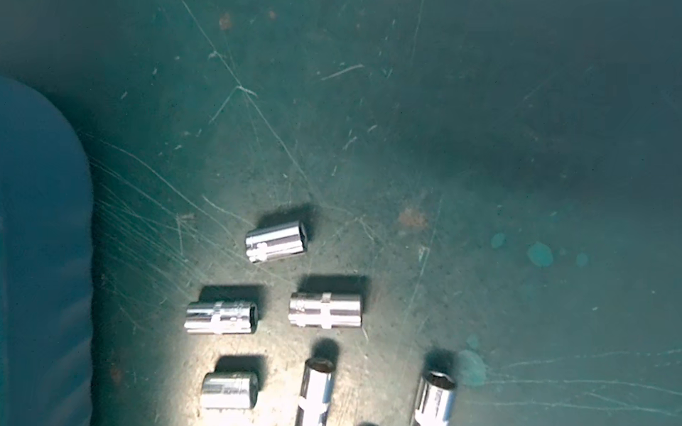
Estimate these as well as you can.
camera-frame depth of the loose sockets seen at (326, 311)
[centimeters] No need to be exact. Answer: The depth is 17 centimeters.
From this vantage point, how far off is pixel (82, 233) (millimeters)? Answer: The depth is 167 millimeters.
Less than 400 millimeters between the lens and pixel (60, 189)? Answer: yes
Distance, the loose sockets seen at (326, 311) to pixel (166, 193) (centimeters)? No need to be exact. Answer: That's roughly 8 centimeters.
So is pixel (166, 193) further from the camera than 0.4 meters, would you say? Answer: no
